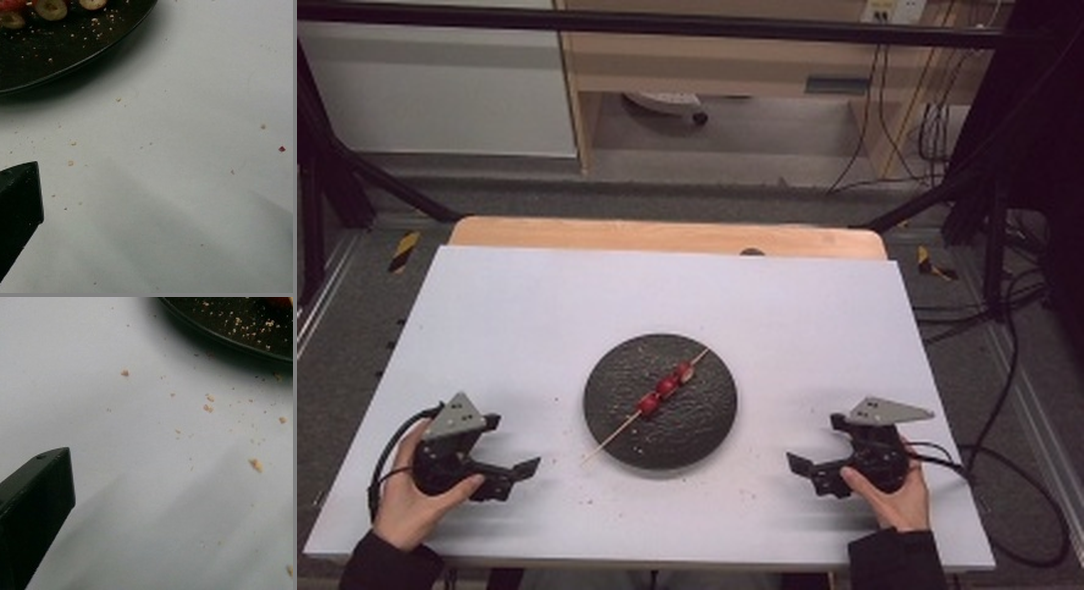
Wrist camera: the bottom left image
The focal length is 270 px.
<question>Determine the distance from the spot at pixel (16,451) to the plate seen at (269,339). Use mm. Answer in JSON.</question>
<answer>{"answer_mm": 163}</answer>
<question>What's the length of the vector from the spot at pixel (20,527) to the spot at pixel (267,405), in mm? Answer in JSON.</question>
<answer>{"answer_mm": 143}</answer>
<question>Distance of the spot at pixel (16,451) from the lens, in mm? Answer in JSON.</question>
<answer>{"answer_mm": 133}</answer>
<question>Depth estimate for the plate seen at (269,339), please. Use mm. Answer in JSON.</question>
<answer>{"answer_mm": 166}</answer>
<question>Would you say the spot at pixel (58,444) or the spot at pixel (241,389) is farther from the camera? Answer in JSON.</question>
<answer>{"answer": "spot at pixel (241,389)"}</answer>
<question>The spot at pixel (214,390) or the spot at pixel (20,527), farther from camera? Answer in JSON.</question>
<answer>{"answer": "spot at pixel (214,390)"}</answer>
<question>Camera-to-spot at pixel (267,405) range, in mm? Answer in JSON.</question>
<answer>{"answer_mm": 154}</answer>
